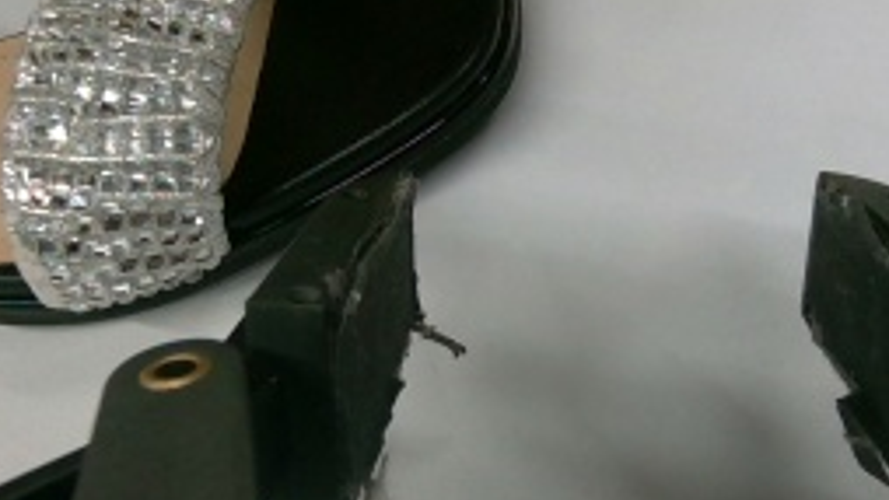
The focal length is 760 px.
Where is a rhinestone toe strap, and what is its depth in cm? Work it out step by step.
Location: (110, 141)
Opposite edges: (23, 58), (221, 106)
Apparent size = sqrt((221 - 23)^2 + (106 - 58)^2) = 204 px
Actual size ≈ 2.9 cm
Distance = focal length * actual size / apparent size = 760 * 2.9 / 204 = 10.8 cm
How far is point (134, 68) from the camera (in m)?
0.115
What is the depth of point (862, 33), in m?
0.162
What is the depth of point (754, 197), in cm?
14.2
